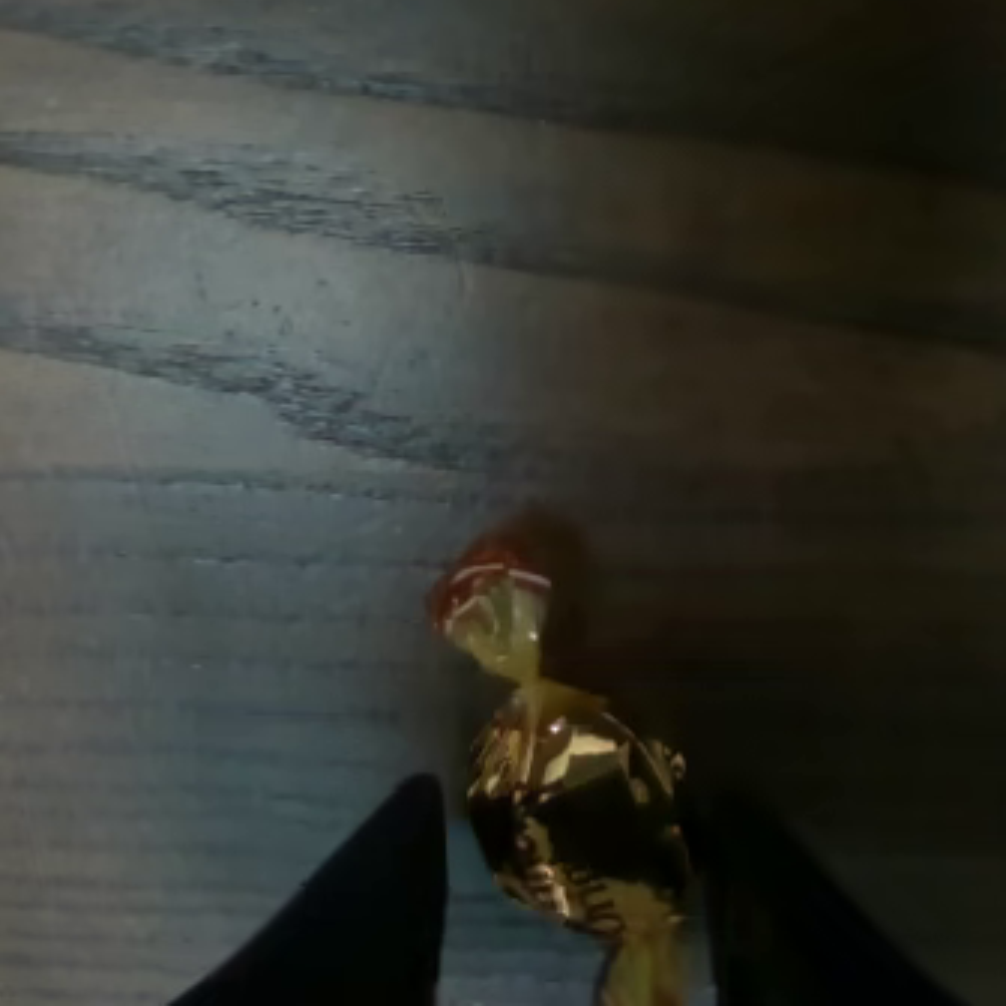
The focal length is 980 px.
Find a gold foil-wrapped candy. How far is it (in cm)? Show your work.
Location: (576, 782)
Edges: (479, 841), (632, 735)
Apparent span = √((632 - 479)² + (841 - 735)²) = 186 px
True span ≈ 1.8 cm
Distance from the camera = focal length × true span / apparent span = 980 × 1.8 / 186 = 9.5 cm
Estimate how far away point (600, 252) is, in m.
0.10
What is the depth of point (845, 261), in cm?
9.5
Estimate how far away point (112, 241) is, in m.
0.10
